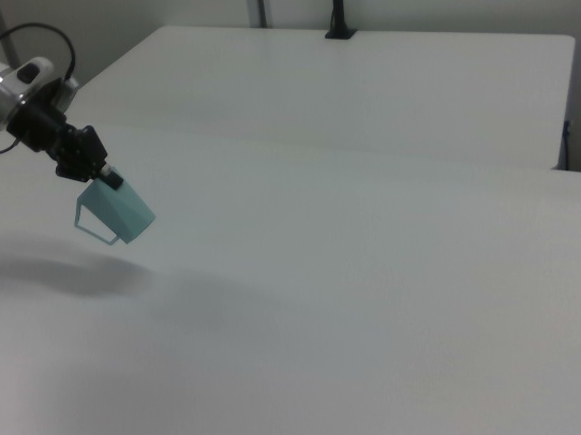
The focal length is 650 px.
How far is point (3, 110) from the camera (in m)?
0.96
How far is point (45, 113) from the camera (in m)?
0.98
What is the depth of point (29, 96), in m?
0.98
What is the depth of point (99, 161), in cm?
100.0
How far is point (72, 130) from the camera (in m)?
0.98
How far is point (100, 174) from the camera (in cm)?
101.1
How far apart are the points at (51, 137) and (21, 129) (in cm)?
4.6
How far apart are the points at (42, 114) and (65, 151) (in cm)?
6.6
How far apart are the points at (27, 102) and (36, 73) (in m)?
0.05
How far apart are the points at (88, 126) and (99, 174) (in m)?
0.08
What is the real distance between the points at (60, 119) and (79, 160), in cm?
6.8
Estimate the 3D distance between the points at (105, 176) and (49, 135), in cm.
10.4
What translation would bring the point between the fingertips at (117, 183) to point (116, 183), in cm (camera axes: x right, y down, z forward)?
0.0, 0.0, -1.0
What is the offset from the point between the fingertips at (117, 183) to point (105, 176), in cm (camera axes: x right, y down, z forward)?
-1.6, -1.2, -1.3
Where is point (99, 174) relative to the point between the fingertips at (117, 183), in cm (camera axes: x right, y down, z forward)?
-2.5, -1.5, -1.7
